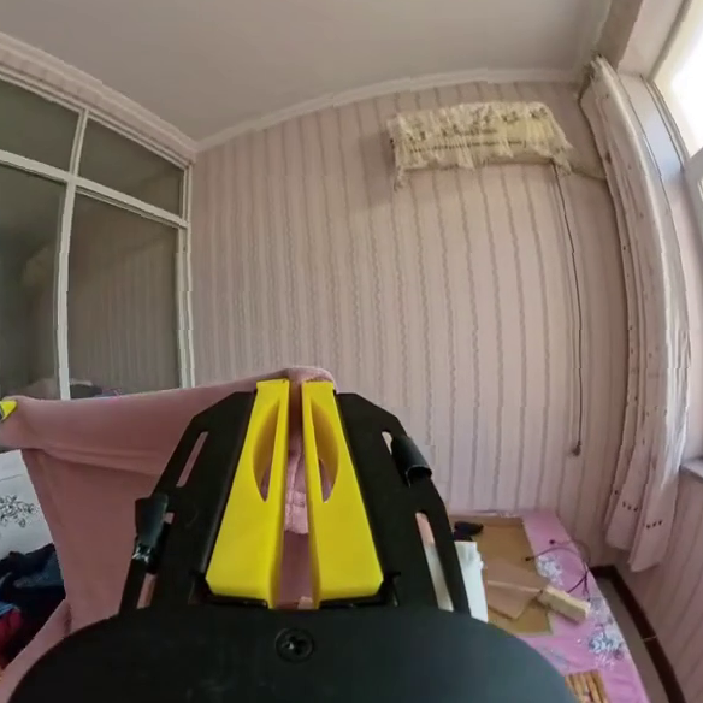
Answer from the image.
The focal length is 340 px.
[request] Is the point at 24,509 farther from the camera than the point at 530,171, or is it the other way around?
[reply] The point at 530,171
